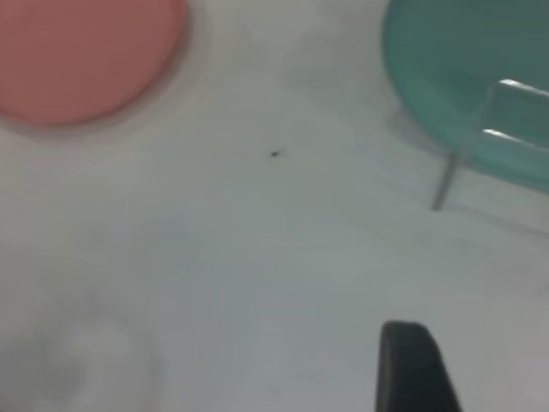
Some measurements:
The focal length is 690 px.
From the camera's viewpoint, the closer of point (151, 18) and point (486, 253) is point (486, 253).
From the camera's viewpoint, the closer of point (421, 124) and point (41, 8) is point (421, 124).
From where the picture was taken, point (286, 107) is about 53 cm away.
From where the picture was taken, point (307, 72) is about 54 cm away.
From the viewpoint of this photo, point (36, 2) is 61 cm away.
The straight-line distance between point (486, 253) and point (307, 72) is 19 cm.
